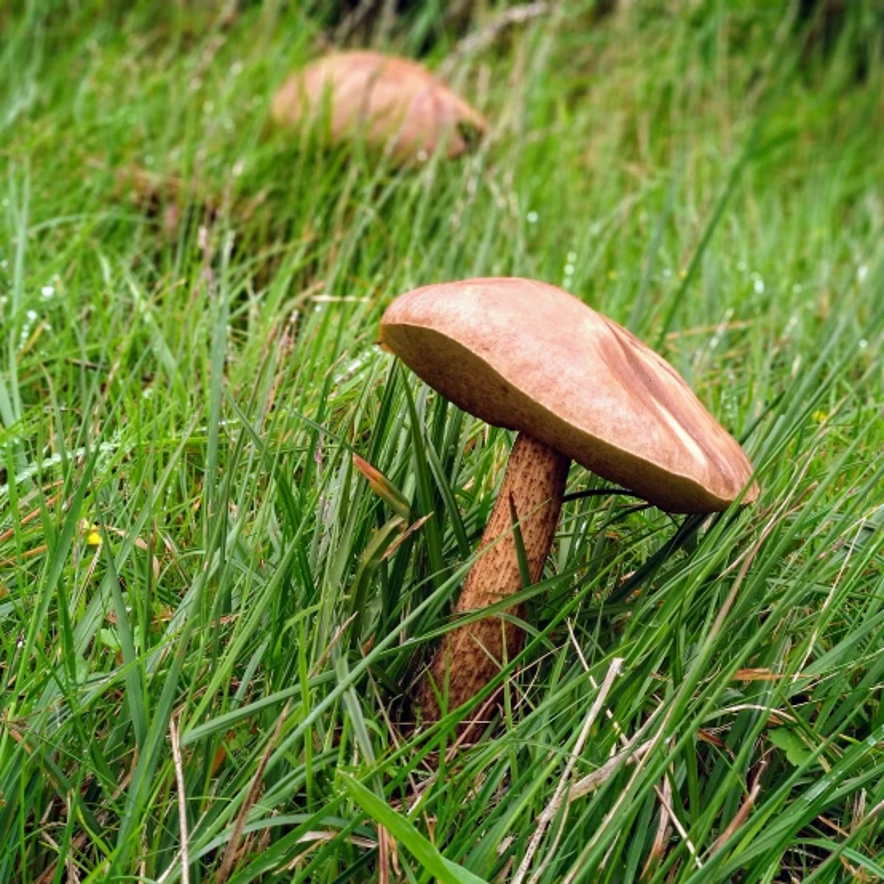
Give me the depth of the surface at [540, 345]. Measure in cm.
About 50.2 centimeters.

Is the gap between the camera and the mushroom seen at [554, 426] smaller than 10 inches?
No.

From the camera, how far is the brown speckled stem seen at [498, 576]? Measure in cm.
Depth: 57.1 centimeters.

